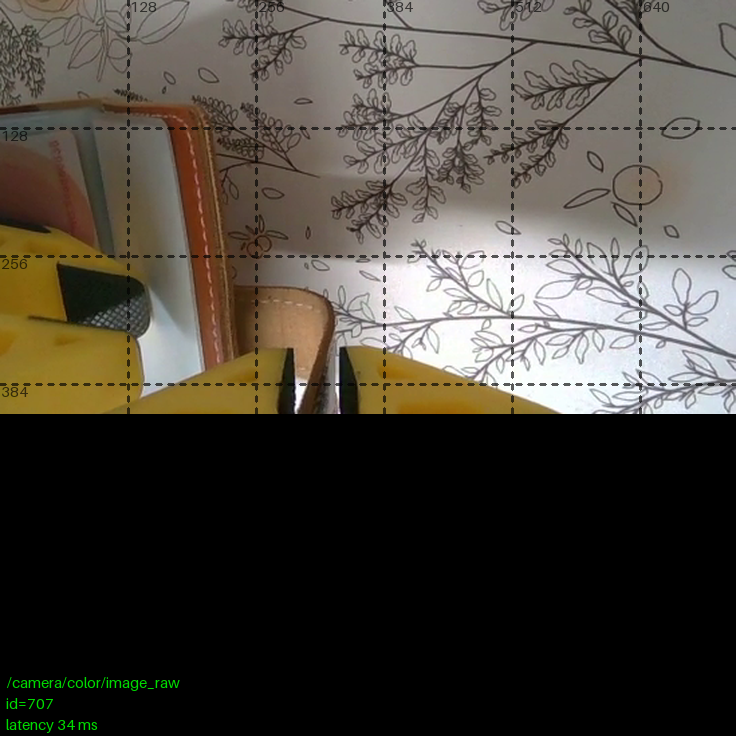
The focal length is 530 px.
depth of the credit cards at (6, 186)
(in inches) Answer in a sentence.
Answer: By my estimate, the credit cards at (6, 186) are 5.9 inches from the camera.
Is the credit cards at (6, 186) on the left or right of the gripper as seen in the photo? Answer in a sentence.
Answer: Relative to the end effector, the credit cards at (6, 186) falls on the left.
